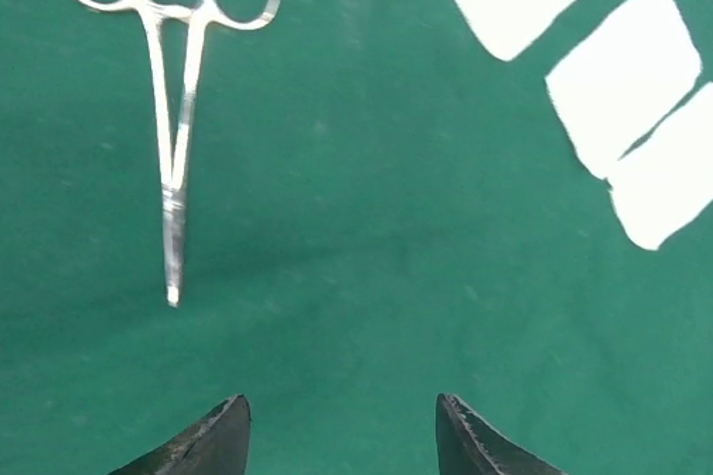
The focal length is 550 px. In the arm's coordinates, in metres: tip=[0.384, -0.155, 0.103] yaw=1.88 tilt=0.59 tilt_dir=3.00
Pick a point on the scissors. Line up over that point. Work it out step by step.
Scissors: at (153, 13)
Spot straight below the gripper: (293, 308)
Gap right in the picture ≈ -0.043 m
Gap up in the picture ≈ 0.105 m
Picture right, in the arm's axes = (cos(yaw), sin(yaw)) = (cos(1.88), sin(1.88)) = (-0.304, 0.953)
Picture up, in the arm's axes = (-sin(yaw), cos(yaw)) = (-0.953, -0.304)
Move = gap right × picture right + gap up × picture up = -0.043 × (-0.304, 0.953) + 0.105 × (-0.953, -0.304) = (-0.087, -0.073) m
Goal = tip + move = (0.384, -0.155) + (-0.087, -0.073) = (0.297, -0.228) m
Length of the move = √((-0.087)² + (-0.073)²) = 0.114 m
Lined up to begin with (within 0.02 m)? 0.114 ≥ 0.02, so no
